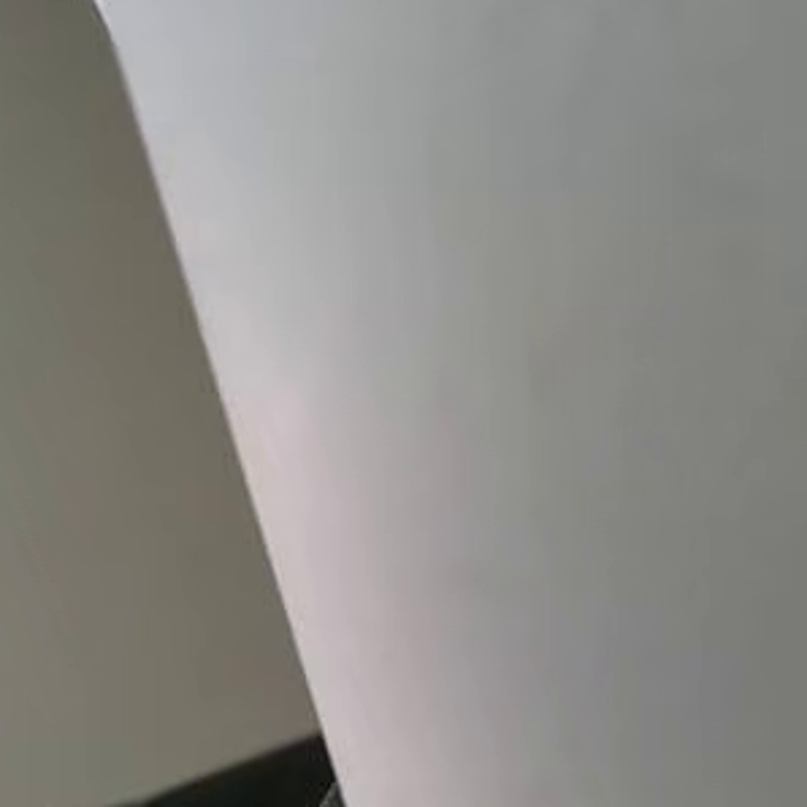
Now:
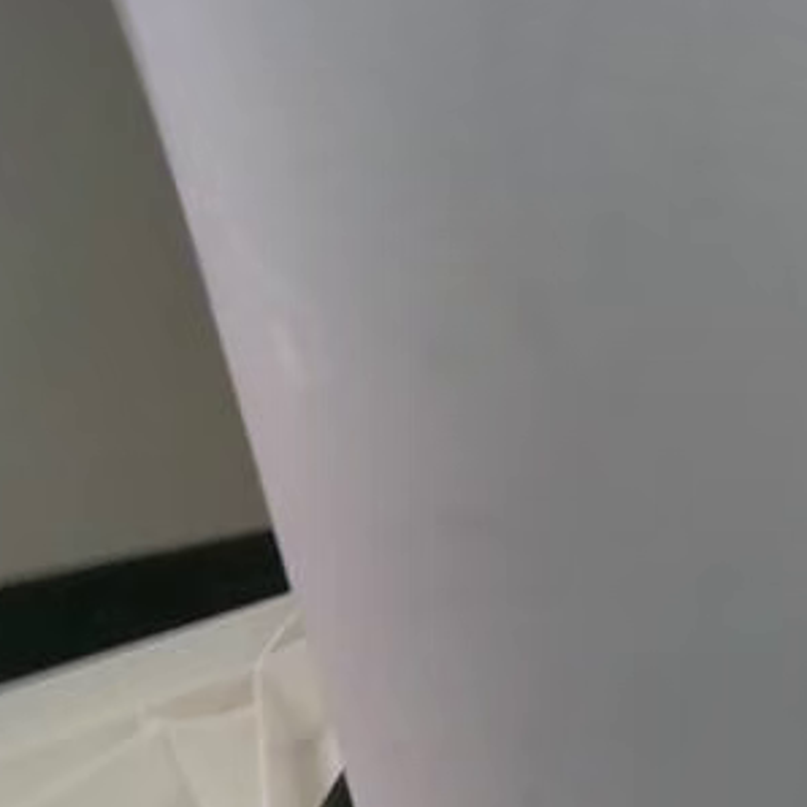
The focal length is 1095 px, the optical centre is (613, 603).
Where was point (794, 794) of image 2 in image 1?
out of view
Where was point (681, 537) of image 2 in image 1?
out of view
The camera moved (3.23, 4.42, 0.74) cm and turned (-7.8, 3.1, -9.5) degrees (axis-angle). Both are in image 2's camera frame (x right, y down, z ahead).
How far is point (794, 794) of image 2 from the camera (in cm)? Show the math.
Same point in image 1: out of view, so can't triangulate
Depth by eye ~ 5.5 cm
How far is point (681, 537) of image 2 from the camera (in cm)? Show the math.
Same point in image 1: out of view, so can't triangulate
Depth by eye ~ 5.7 cm
